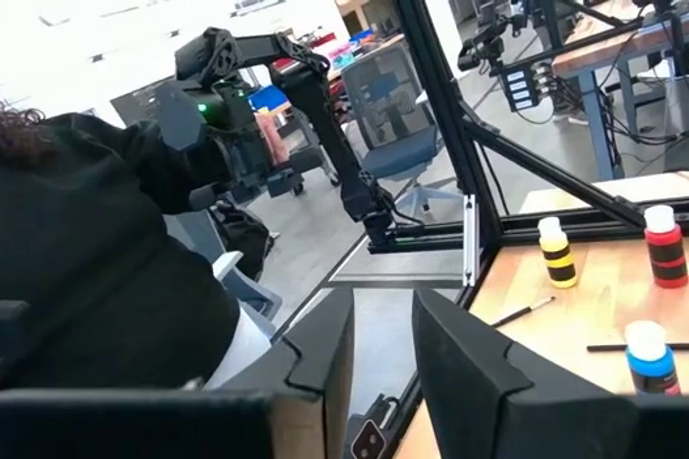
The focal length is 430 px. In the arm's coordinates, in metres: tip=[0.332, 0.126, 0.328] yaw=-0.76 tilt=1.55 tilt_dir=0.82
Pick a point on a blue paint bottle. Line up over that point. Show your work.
Blue paint bottle: at (650, 353)
Where the gripper would land: below the image
Gap right in the image ≈ 0.150 m
Gap up in the image ≈ 0.194 m
Image right, in the arm's axes = (cos(yaw), sin(yaw)) = (cos(-0.76), sin(-0.76)) = (0.725, -0.689)
Image up, in the arm's axes = (-sin(yaw), cos(yaw)) = (0.689, 0.725)
Move = gap right × image right + gap up × image up = 0.150 × (0.725, -0.689) + 0.194 × (0.689, 0.725) = (0.242, 0.037) m
Goal = tip + move = (0.332, 0.126) + (0.242, 0.037) = (0.574, 0.163) m
Distance to move = √(0.242² + 0.037²) = 0.245 m
Lined up to begin with (within 0.02 m)? 0.245 ≥ 0.02, so no
